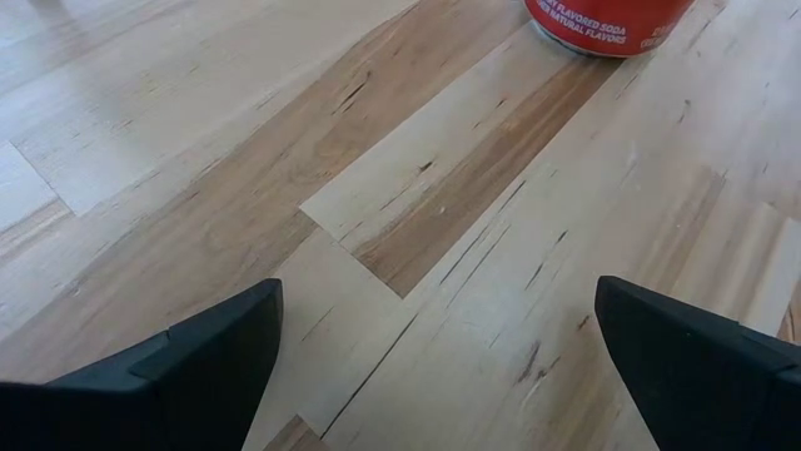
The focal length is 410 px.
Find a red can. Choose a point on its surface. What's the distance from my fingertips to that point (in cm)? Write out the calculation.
Where the fingertips would meet: pixel (440, 299), depth ≈ 11.0 cm
Red can: pixel (602, 26), depth ≈ 15.6 cm
Forward = object depth - fingertip depth = 15.6 - 11.0 = 4.6 cm
Right of the fingertips ≈ 6.8 cm
Down from the fingertips ≈ -9.8 cm
Total distance = sqrt(forward^2 + right^2 + down^2) = sqrt(4.6^2 + 6.8^2 + (-9.8)^2) = 12.8 cm
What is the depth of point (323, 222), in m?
0.13
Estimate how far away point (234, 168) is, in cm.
13.5
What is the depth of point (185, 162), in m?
0.14
